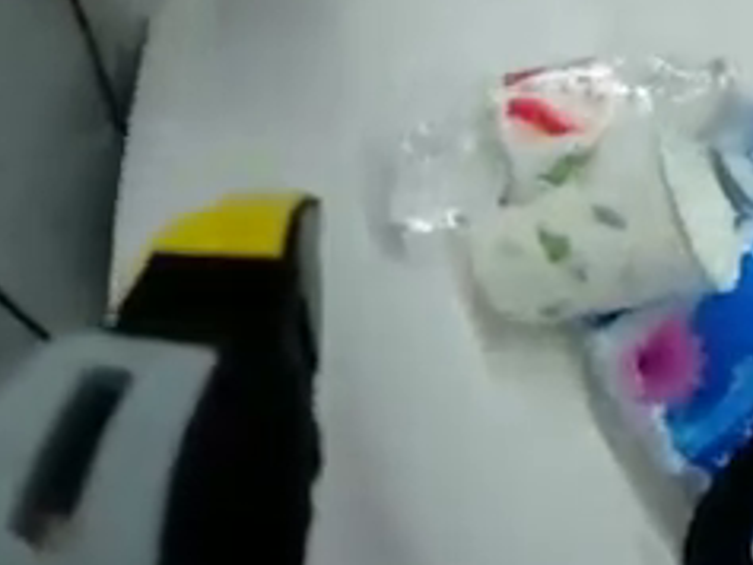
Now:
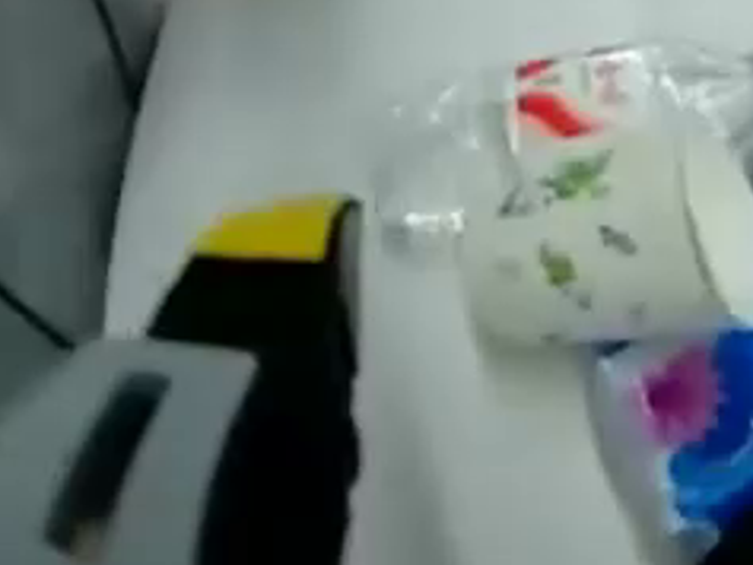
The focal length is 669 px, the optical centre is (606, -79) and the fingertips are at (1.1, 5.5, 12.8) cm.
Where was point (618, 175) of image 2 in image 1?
[605, 166]
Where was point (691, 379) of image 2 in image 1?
[675, 344]
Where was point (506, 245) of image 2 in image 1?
[506, 229]
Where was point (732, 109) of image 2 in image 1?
[695, 110]
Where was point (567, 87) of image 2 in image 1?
[550, 93]
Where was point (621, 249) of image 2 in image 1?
[613, 226]
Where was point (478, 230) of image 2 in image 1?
[478, 217]
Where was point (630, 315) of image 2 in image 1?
[623, 285]
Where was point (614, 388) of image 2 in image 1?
[607, 356]
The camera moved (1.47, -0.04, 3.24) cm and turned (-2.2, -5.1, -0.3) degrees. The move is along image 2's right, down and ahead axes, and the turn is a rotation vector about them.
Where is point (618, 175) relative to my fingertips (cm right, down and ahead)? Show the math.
In image 1: (605, 166)
Lens distortion: small
With the camera's turn undone = (605, 166) rotated by (2.2, 5.1, 0.3) degrees = (663, 138)
Parallax in x = 663 - 618 = 45 px
Pixels from centre = 663 - 606 = 57 px
Depth = (focal length × move right - pixels from centre × move ahead) / parallax = (669 × 1.47 - 57 × 3.24) / 45 = (983.43 - 184.68) / 45 = 798.75 / 45 = 17.8 cm
Right of the camera ≈ 0.3 cm
Down from the camera ≈ 7.1 cm
From the fingertips = (right, down, depth) - fingertips = (0.3, 7.1, 17.8) - (1.1, 5.5, 12.8) = (-0.8, 1.6, 5.0) cm
Between the fingers? no
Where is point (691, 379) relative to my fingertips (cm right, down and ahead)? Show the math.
In image 1: (675, 344)
Lens distortion: too large to triangulate
Estimated depth ≈ 17.4 cm
Right of the camera ≈ 2.7 cm
Down from the camera ≈ 14.5 cm
From the fingertips = (right, down, depth) - fingertips = (2.7, 14.5, 17.4) - (1.1, 5.5, 12.8) = (1.6, 9.0, 4.6) cm
Between the fingers? no
